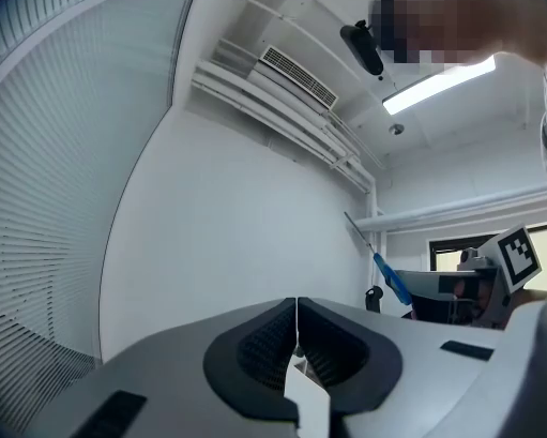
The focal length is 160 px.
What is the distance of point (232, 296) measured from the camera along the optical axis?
4.681 ft

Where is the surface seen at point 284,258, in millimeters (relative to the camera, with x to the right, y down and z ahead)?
(115, 445, 1776)

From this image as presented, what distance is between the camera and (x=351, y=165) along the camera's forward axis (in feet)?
7.209

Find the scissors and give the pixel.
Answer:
(386, 271)

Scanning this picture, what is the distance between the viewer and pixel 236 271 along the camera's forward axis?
1493mm

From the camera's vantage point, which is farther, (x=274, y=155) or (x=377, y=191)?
(x=377, y=191)

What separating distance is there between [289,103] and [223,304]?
2.070m

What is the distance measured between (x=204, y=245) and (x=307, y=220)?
1.269 m

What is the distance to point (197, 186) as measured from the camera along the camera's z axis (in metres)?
1.464

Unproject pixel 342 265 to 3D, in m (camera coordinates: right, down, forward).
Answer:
(1.026, 0.702, 2.245)

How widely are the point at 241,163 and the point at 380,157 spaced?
2.494 meters

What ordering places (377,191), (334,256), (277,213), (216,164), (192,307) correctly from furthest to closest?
1. (377,191)
2. (334,256)
3. (277,213)
4. (216,164)
5. (192,307)

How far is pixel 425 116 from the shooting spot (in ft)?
4.750

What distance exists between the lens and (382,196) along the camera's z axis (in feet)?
7.795

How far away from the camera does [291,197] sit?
2000 mm

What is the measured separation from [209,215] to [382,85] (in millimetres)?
2501

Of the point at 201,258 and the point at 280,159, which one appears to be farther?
the point at 280,159

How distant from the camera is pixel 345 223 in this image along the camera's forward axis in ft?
8.104
